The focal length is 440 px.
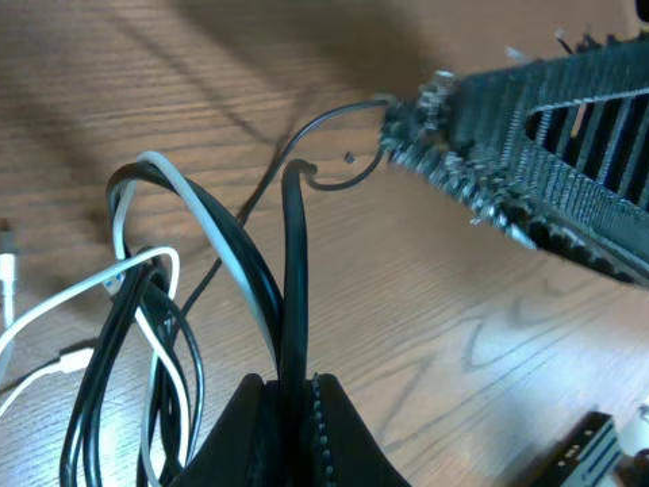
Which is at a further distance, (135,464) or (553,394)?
(553,394)

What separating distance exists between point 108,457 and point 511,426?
0.427m

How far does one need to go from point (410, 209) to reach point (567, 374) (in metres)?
0.336

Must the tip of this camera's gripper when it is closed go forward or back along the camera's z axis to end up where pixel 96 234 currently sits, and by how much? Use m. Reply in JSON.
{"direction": "forward", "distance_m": 0.171}

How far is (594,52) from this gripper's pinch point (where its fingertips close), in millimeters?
98

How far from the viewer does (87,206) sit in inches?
10.39

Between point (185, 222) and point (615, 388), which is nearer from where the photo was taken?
point (185, 222)

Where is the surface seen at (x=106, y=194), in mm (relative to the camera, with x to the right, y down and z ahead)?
(-138, -31, 267)

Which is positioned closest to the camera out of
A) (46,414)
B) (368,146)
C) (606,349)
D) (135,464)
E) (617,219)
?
(617,219)

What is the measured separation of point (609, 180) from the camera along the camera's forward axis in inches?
4.09

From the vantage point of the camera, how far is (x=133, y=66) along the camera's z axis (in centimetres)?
28.5

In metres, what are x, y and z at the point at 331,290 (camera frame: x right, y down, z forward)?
(0.005, 0.039, 0.371)

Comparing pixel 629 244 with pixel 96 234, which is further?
pixel 96 234

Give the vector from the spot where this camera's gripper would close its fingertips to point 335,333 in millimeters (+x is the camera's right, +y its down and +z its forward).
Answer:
(17, 42, 277)

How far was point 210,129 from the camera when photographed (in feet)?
1.035

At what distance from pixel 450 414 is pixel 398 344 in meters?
0.104

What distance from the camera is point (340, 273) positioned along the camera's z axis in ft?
1.240

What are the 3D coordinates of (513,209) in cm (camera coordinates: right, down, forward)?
(7.3, -1.3, 17.7)

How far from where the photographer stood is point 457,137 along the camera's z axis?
96mm

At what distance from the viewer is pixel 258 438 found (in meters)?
0.072

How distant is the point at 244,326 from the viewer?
0.322 m

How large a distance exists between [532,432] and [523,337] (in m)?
0.111

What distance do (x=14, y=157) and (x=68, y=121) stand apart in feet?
0.127

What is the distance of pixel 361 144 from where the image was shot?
0.400 m

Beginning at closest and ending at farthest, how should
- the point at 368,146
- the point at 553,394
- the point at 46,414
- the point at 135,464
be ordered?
the point at 46,414 → the point at 135,464 → the point at 368,146 → the point at 553,394

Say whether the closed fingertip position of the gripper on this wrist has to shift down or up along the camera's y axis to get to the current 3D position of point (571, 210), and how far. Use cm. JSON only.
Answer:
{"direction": "up", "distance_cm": 4.1}

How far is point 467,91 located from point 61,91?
0.856 feet
